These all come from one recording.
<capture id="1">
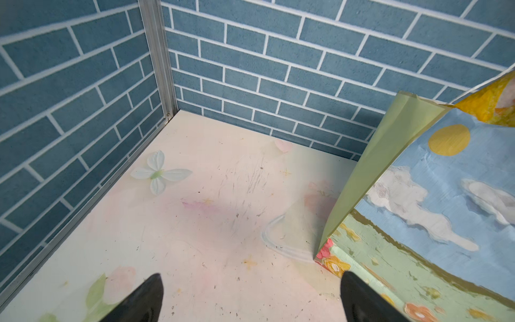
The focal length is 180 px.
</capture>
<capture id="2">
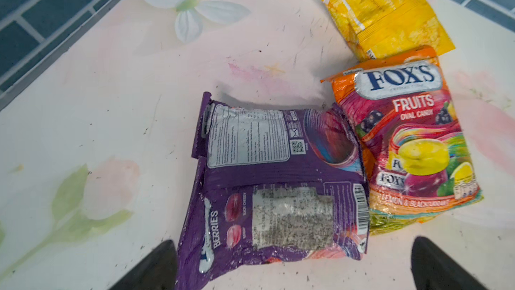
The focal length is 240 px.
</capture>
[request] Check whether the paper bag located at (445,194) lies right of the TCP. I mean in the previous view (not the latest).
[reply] yep
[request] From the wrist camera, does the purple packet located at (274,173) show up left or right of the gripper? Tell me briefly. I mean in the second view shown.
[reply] It's left for the purple packet located at (274,173).
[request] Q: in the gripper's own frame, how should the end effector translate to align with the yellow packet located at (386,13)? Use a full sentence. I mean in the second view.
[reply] Move 0.111 metres to the right and 0.058 metres up to align with the yellow packet located at (386,13).
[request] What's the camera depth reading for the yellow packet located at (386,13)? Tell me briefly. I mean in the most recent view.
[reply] Looks like 0.275 metres.
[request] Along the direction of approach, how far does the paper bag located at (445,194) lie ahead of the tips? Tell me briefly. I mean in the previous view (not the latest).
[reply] That'd be 0.089 metres.
